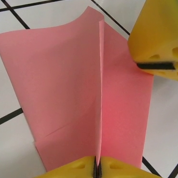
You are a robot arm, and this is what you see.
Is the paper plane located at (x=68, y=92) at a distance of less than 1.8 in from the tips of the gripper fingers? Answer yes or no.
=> No
